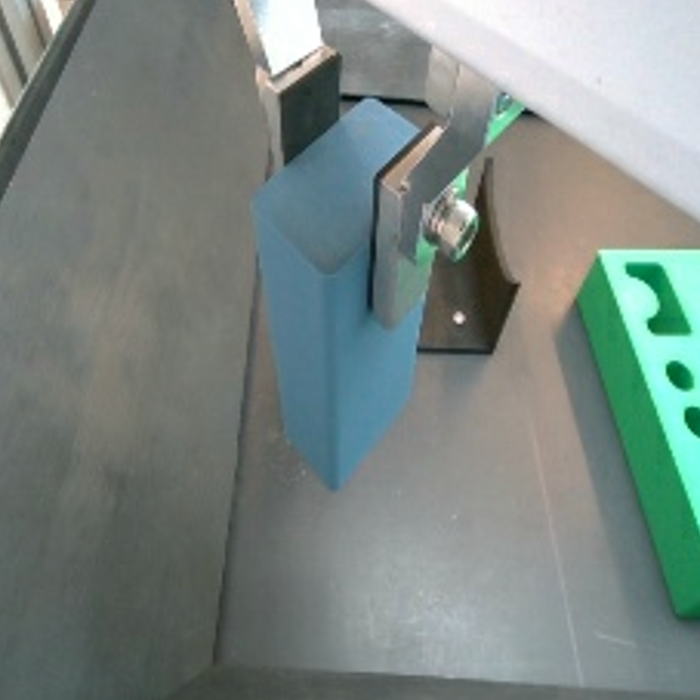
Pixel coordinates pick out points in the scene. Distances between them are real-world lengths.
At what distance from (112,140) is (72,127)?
0.105ft

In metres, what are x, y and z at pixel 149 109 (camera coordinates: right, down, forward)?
(-0.179, -0.161, 0.418)

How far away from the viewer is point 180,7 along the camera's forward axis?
495mm

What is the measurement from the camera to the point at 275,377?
42.7cm

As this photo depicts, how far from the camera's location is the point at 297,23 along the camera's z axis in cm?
12.6

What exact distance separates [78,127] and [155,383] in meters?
0.160

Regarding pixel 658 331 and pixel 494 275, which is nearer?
pixel 494 275

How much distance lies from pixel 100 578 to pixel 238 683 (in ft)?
0.331

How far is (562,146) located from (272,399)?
1.436 ft

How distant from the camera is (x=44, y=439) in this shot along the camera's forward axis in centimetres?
27.3

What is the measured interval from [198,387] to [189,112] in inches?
8.59

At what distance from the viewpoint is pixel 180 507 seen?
1.081 feet

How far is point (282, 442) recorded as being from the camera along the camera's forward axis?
1.314ft

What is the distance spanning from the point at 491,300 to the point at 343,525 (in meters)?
0.201

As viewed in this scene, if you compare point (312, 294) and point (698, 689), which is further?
point (698, 689)

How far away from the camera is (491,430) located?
418mm

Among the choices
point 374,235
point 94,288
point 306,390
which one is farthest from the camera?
point 94,288

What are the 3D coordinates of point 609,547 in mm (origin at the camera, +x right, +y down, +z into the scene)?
(199, 114, 379)

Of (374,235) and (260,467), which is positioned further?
(260,467)

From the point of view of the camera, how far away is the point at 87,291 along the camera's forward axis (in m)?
0.322

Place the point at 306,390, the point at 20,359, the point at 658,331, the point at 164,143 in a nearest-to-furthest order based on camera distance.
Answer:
the point at 306,390 < the point at 20,359 < the point at 164,143 < the point at 658,331

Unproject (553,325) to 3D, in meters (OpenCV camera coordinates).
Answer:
(0.196, -0.018, 0.474)

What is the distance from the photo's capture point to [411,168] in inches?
4.65
